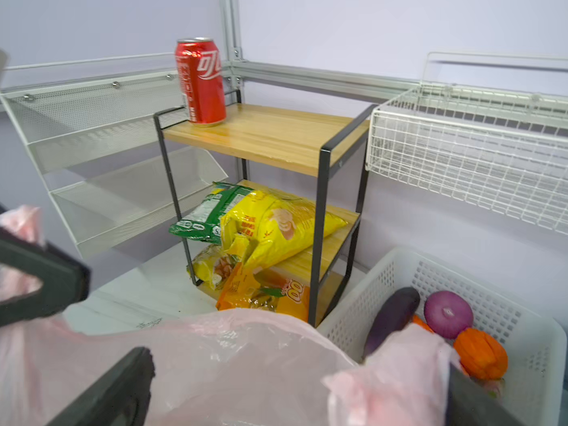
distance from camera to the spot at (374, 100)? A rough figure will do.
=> 51 cm
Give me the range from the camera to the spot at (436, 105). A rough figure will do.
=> 42 cm
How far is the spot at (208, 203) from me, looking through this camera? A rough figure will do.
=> 51 cm
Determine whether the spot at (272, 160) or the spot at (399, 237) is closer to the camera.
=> the spot at (272, 160)
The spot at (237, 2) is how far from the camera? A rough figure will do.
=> 64 cm
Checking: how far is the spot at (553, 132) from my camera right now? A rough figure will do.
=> 35 cm
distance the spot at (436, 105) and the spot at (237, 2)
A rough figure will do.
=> 53 cm
